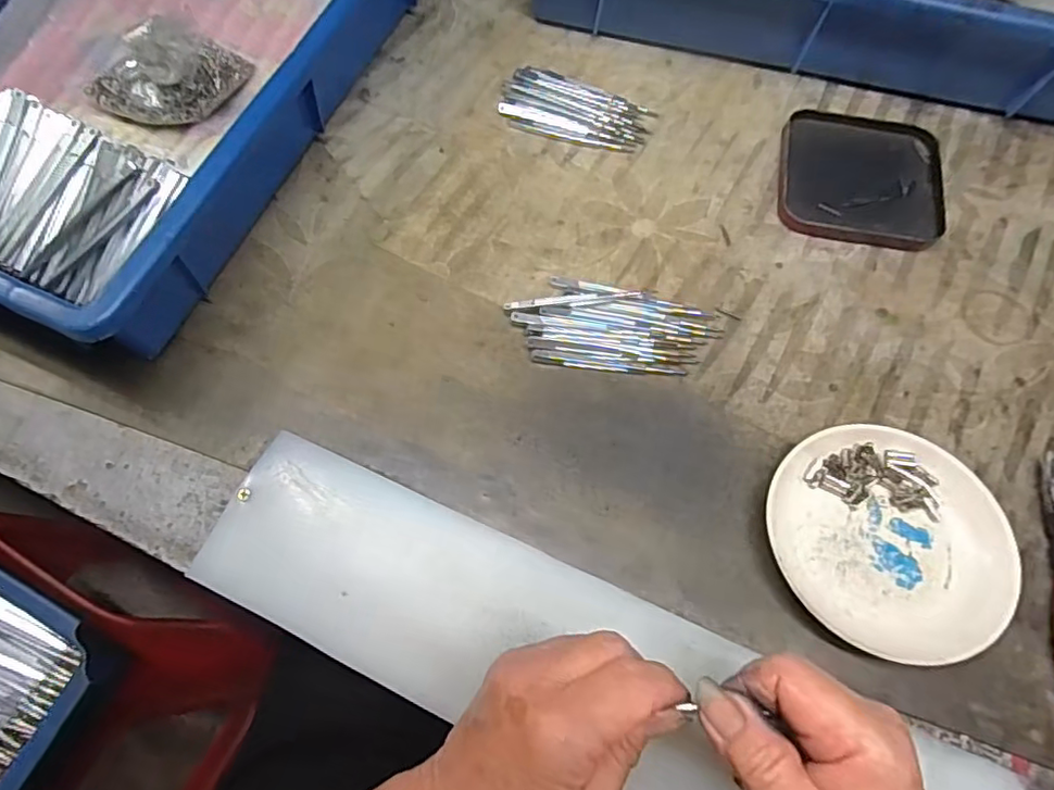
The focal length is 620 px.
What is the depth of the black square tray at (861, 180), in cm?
42.8
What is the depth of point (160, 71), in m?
0.40
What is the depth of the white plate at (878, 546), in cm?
33.0
